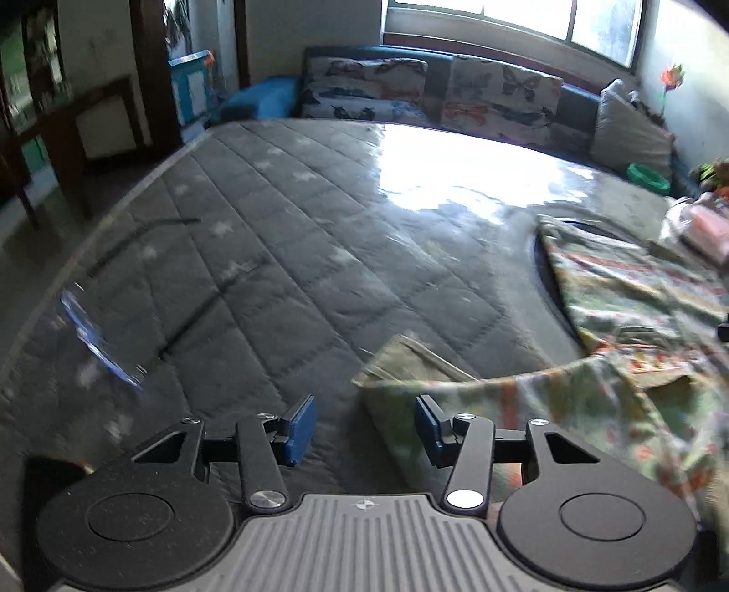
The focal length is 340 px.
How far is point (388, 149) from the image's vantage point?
41.4 centimetres

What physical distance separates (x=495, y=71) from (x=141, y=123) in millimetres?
2311

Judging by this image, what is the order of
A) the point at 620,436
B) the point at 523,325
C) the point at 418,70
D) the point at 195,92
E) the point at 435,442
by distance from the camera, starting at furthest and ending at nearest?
the point at 195,92 → the point at 418,70 → the point at 523,325 → the point at 620,436 → the point at 435,442

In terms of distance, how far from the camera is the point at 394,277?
0.250 meters

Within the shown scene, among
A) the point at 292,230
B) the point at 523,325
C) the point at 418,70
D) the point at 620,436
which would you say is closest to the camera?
the point at 620,436

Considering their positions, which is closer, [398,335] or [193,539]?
[193,539]

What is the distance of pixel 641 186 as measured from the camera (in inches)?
46.43

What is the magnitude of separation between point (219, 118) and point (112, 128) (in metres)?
1.621

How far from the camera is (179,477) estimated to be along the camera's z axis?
2.42 inches

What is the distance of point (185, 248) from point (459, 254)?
0.238 meters

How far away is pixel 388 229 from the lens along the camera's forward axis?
0.954ft

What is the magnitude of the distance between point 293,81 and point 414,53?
2.084 ft

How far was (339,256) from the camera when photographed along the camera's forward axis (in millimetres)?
263

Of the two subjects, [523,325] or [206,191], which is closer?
[523,325]

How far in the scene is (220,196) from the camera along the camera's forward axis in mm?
324

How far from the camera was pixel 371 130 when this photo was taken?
46.9 cm

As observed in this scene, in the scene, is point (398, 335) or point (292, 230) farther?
point (292, 230)

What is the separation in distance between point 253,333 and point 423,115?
1.615 m

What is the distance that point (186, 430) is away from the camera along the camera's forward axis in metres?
0.084

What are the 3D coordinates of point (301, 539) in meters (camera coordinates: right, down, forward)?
(-0.011, 0.038, 0.049)

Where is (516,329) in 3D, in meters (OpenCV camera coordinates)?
(0.106, 0.007, 0.224)

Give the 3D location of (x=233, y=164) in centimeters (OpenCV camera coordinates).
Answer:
(-17.1, -19.9, 37.8)

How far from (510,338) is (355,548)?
0.200 m
